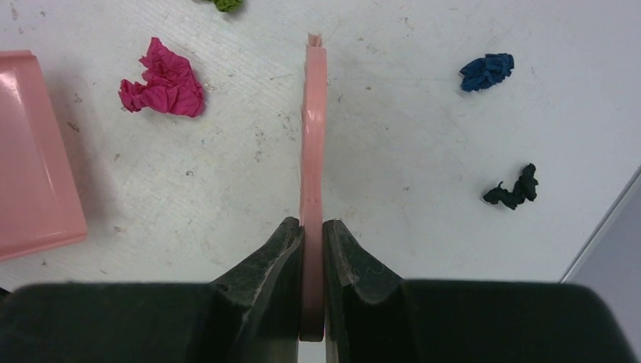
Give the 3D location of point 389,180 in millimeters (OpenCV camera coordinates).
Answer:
(69, -1, 338)

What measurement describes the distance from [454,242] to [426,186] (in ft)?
0.230

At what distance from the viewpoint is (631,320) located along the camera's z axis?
35.3cm

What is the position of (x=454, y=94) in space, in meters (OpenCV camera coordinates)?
(0.134, -0.087, 0.337)

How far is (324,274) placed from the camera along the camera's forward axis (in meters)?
0.114

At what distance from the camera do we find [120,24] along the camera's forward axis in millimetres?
282

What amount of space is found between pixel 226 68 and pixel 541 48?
31.7cm

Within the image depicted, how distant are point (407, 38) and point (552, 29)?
0.158m

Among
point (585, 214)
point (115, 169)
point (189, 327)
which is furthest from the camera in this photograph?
point (585, 214)

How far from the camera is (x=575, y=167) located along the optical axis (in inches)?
14.54

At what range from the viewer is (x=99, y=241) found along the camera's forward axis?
0.302 meters

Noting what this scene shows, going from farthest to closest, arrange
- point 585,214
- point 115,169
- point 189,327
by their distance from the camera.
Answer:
point 585,214
point 115,169
point 189,327

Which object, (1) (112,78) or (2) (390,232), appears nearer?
(1) (112,78)

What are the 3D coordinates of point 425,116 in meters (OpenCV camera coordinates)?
(0.104, -0.064, 0.335)

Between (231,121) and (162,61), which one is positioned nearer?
(162,61)

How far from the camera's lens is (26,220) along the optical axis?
0.259m

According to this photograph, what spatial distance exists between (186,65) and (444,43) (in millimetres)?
241

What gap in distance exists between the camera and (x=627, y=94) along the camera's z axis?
14.48 inches

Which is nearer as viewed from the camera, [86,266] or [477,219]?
[86,266]

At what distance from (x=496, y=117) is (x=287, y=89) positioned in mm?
216

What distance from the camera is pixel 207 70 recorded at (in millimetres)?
298

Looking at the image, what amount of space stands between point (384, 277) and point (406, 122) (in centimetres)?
27.4

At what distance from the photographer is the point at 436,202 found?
1.143 ft
